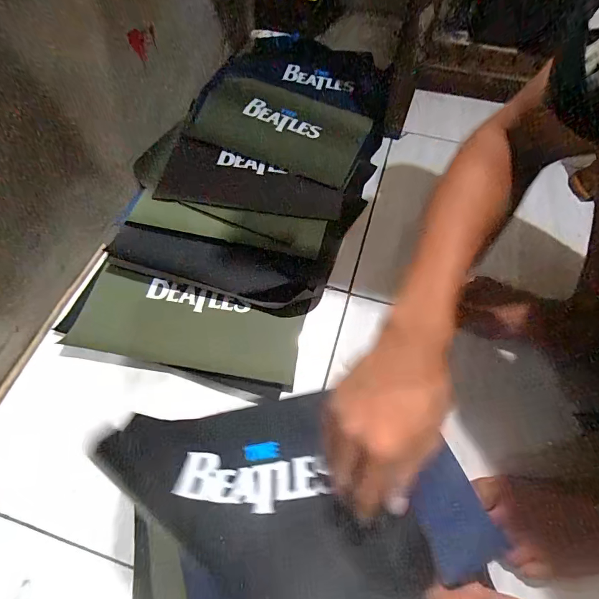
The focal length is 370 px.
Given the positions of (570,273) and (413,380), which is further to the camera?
(570,273)

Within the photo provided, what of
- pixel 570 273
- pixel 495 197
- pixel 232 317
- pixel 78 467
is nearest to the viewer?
pixel 495 197

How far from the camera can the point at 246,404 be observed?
0.483 metres

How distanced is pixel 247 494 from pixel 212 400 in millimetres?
157

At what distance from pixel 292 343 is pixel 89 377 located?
27.7 centimetres

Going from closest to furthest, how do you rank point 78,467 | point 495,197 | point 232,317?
1. point 495,197
2. point 78,467
3. point 232,317

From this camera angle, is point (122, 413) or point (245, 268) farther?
point (245, 268)

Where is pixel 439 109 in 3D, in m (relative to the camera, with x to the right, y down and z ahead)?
(0.296, -0.399, 0.789)

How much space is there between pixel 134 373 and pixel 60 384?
99mm

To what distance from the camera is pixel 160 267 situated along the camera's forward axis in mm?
578

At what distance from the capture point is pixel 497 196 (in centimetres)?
32.9

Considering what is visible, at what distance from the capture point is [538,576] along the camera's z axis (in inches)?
15.51

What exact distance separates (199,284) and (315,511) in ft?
1.152

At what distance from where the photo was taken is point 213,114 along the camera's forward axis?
2.314 feet

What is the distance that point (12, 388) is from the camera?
488 mm

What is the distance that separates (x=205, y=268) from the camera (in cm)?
57.0

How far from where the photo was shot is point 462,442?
47.4cm

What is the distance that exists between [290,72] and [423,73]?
0.295 meters

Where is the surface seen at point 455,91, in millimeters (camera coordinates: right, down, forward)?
(327, -436, 786)

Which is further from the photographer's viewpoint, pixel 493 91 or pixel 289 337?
pixel 493 91

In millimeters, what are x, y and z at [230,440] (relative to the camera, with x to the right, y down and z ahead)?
(-75, 151, 402)

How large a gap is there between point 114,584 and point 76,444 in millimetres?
159

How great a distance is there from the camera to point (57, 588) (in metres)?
0.393
